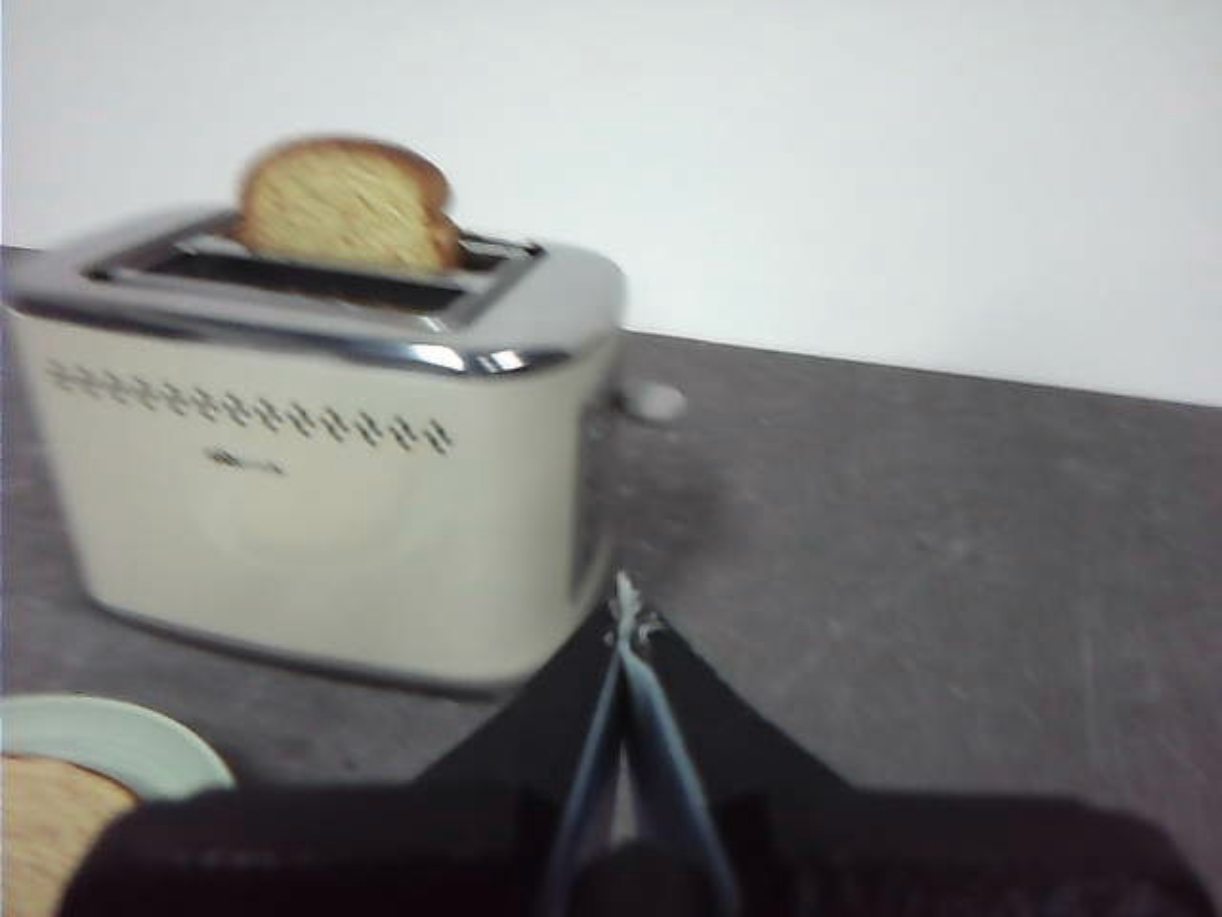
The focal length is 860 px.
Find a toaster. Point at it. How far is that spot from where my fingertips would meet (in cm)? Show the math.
Where the fingertips would meet: pixel (625, 622), depth ≈ 13.4 cm
Toaster: pixel (316, 469), depth ≈ 33.7 cm
Ahead = object depth - fingertip depth = 33.7 - 13.4 = 20.3 cm
Right of the fingertips ≈ -12.1 cm
Down from the fingertips ≈ -2.1 cm
Total distance = sqrt(ahead^2 + right^2 + down^2) = sqrt(20.3^2 + (-12.1)^2 + (-2.1)^2) = 23.7 cm
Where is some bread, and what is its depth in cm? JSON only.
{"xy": [39, 824], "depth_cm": 30.7}
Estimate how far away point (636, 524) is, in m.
0.539
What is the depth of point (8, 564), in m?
0.467
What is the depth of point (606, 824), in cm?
11.2
